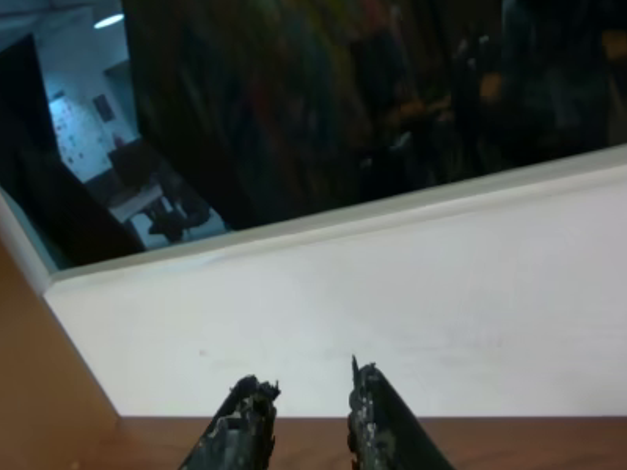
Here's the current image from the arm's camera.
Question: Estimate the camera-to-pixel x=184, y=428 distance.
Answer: Looks like 42.2 inches.

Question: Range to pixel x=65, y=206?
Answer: That's 38.8 inches.

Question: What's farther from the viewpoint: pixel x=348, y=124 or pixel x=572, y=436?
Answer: I'd go with pixel x=348, y=124.

